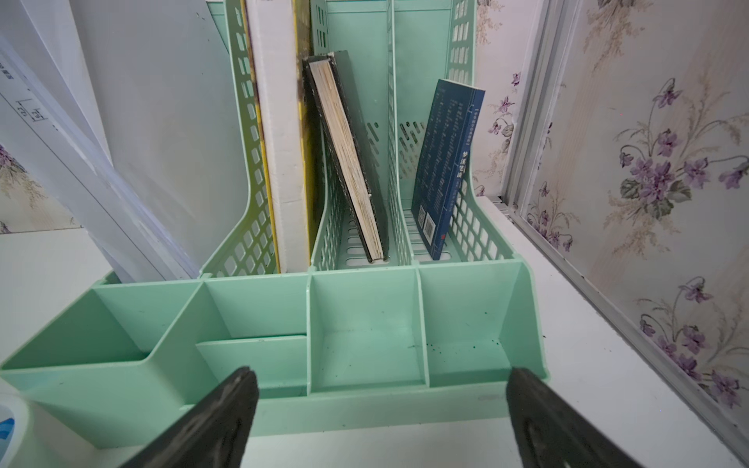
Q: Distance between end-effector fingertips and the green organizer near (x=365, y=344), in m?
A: 0.126
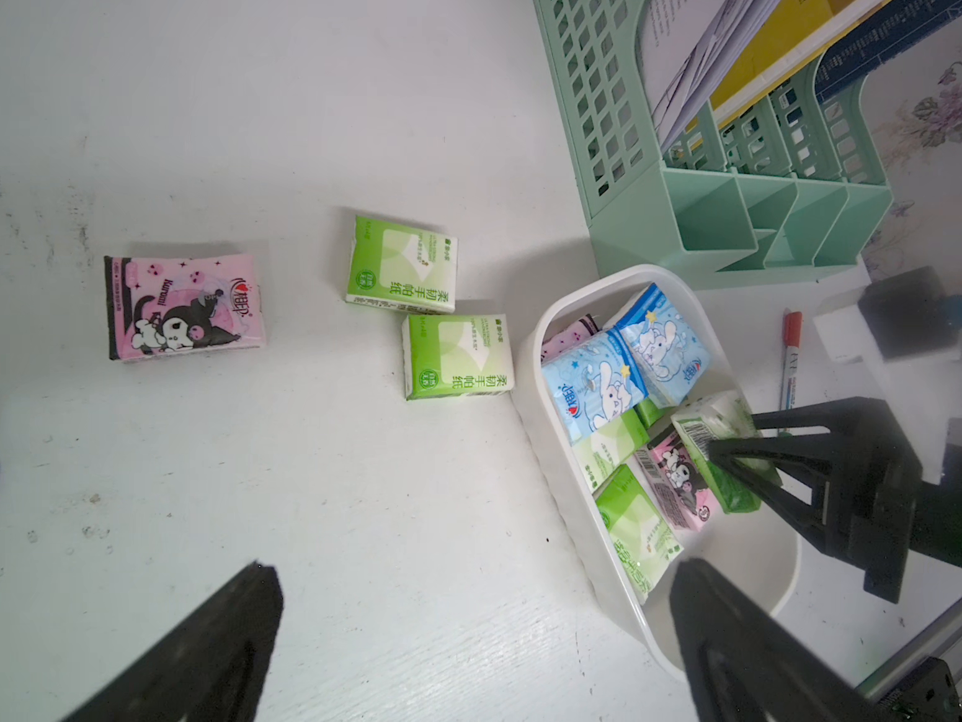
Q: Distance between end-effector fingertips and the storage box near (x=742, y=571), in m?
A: 0.336
